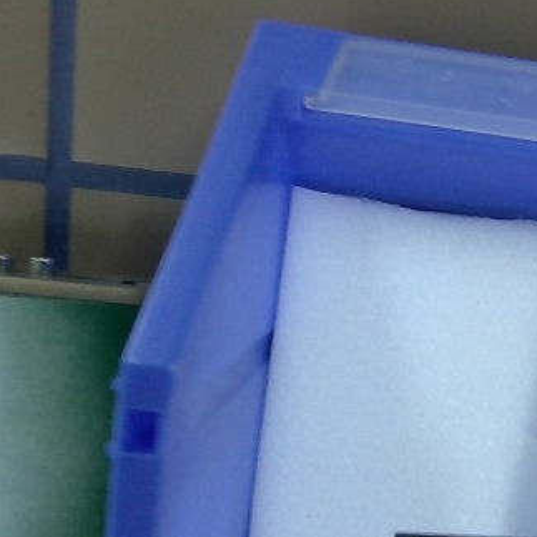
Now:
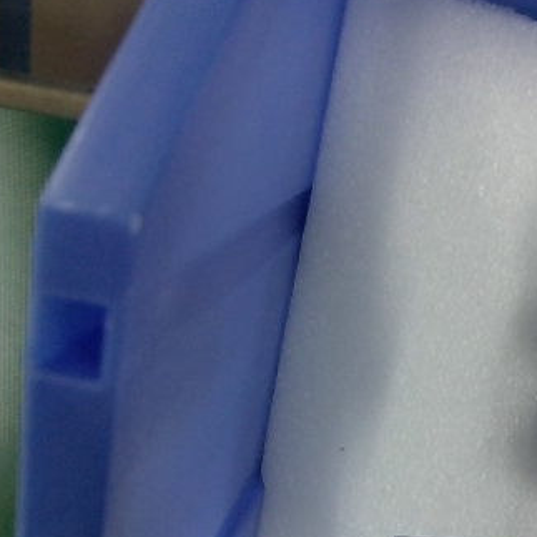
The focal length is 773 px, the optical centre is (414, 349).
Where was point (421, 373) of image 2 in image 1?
[361, 454]
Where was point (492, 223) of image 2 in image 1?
[401, 344]
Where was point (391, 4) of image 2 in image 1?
[318, 207]
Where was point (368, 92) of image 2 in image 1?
[307, 263]
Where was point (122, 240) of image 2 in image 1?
[165, 377]
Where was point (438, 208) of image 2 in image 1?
[362, 337]
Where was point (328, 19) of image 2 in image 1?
[275, 223]
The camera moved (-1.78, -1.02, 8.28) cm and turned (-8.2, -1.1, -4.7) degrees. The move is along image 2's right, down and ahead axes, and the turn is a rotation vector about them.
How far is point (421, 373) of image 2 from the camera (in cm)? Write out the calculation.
In image 1: (361, 454)
Lens distortion: small
Without the rotation = (361, 454) rotated by (8.2, 1.1, 4.7) degrees = (372, 339)
Shift in x = 372 - 421 = -49 px
Pixels from centre = 372 - 414 = -42 px
Depth = (focal length * move right - pixels from centre * move ahead) / shift = (773 * (-1.78) - (-42) * 8.28) / (-49) = (-1375.94 - (-347.76)) / (-49) = -1028.18 / (-49) = 21.0 cm
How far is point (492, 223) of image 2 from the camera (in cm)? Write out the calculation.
In image 1: (401, 344)
Lens distortion: small
Without the rotation = (401, 344) rotated by (8.2, 1.1, 4.7) degrees = (421, 232)
Shift in x = 421 - 492 = -71 px
Pixels from centre = 421 - 414 = 7 px
Depth = (focal length * move right - pixels from centre * move ahead) / shift = (773 * (-1.78) - 7 * 8.28) / (-71) = (-1375.94 - 57.96) / (-71) = -1433.9 / (-71) = 20.2 cm
